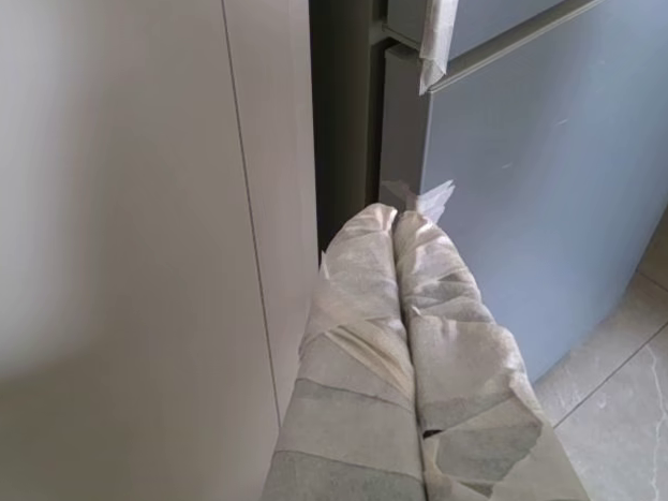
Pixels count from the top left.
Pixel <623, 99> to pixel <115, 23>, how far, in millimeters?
About 529 mm.
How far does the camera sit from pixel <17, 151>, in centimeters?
The camera is 38.7 cm from pixel <17, 151>.
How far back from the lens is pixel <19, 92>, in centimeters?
It's about 36.9 cm away.
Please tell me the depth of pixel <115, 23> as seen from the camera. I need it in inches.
It's 15.1 in away.
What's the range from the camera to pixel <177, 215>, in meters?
The depth is 0.503 m.
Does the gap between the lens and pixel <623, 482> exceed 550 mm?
yes
